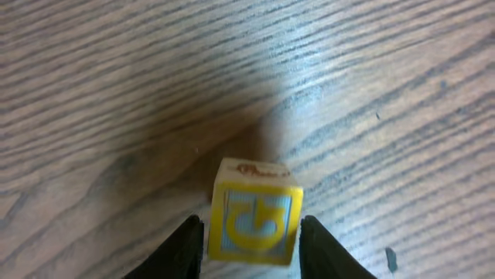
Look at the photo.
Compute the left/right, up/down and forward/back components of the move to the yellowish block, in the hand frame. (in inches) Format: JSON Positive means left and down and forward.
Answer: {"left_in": -0.1, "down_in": -0.7, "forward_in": -0.2}
